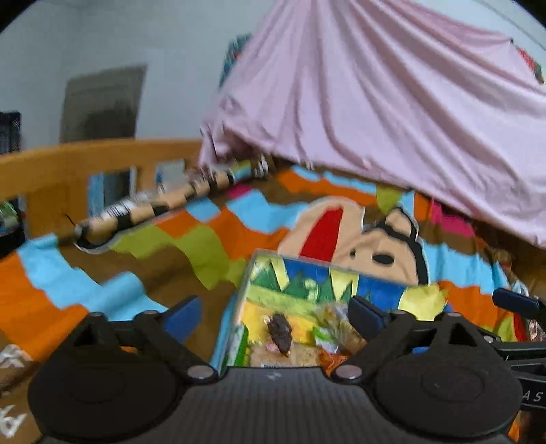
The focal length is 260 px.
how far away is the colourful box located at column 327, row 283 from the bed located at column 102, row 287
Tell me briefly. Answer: About 31.3 cm, straight-line.
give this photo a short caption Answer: A gripper's black fingers reach toward a colourful box of small items on a bright patterned blanket.
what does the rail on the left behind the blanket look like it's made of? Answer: It looks like it's made of light-coloured wood.
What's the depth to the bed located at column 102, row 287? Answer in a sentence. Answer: I'd say 19.0 cm.
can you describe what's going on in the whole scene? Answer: A black two-fingered gripper is in front of a colourful open box with some small items in it, sitting on a multicoloured patterned blanket. Behind it there's a wooden rail and a pale pink cloth draped at the back. The wall in the background is a plain pale grey-blue.
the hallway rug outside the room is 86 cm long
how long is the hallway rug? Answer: 86 cm
